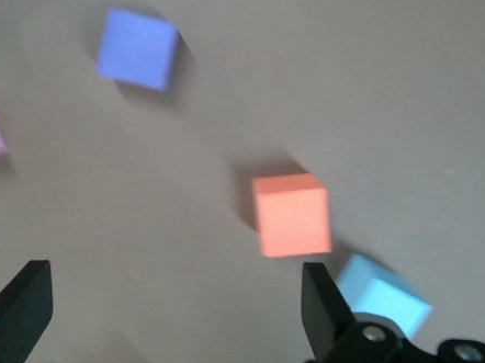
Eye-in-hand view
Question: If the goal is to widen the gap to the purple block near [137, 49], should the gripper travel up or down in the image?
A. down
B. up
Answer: A.

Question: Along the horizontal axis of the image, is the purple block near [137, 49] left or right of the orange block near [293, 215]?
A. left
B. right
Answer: A.

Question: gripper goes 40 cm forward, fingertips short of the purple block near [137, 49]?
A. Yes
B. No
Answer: B.

